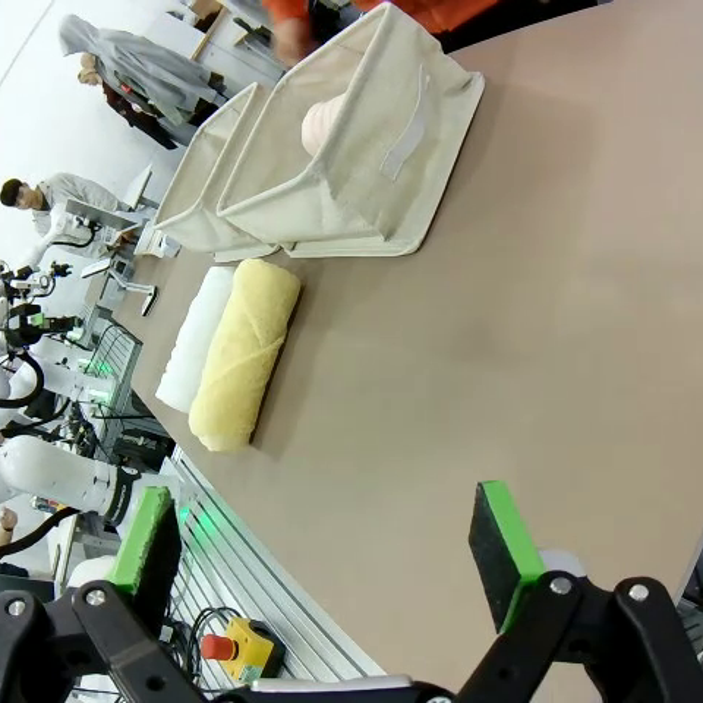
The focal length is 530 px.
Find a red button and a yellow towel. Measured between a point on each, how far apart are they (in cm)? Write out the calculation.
Red button: at (217, 648), depth ≈ 62.9 cm
Yellow towel: at (252, 328), depth ≈ 59.1 cm
Gap across the image ≈ 42.4 cm
Depth gap = 62.9 − 59.1 = 3.8 cm
Straight-line distance = √(gap across the image² + depth gap²) = √(42.4² + 3.8²) = 42.6 cm
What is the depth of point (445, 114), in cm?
46.6
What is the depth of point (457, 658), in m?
0.30
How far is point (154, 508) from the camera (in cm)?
13.0
